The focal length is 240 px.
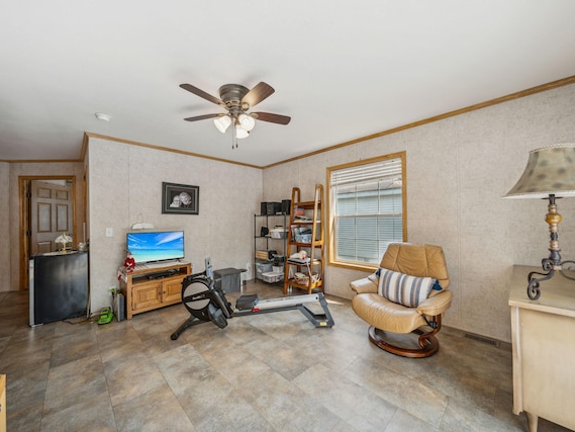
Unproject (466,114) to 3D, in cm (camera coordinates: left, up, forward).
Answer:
(-199, 112, 261)

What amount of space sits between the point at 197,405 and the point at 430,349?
6.70ft

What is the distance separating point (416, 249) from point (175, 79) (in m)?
2.87

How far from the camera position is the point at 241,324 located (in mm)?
2981

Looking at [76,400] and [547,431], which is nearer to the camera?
[547,431]

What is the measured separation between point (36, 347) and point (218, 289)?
1839mm

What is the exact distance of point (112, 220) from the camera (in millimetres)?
3557

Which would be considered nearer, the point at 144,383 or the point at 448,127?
the point at 144,383

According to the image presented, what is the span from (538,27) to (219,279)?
14.6ft

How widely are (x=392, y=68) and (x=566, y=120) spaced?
1.69m

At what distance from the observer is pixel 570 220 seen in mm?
2055

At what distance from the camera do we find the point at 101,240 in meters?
3.47

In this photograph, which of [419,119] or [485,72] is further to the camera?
[419,119]

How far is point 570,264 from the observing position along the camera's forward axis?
79.8 inches

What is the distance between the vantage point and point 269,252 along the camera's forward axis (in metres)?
4.70

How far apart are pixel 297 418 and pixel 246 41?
2.51 meters

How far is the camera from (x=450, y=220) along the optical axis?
8.96ft

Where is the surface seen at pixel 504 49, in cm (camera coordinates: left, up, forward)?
(-157, 120, 169)

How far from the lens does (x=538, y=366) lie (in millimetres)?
1335

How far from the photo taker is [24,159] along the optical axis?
4.75 m

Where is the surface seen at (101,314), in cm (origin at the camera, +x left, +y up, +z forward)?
(240, -127, 324)

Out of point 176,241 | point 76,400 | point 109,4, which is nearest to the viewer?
point 109,4

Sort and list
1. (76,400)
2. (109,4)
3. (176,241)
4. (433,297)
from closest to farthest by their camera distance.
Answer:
(109,4), (76,400), (433,297), (176,241)
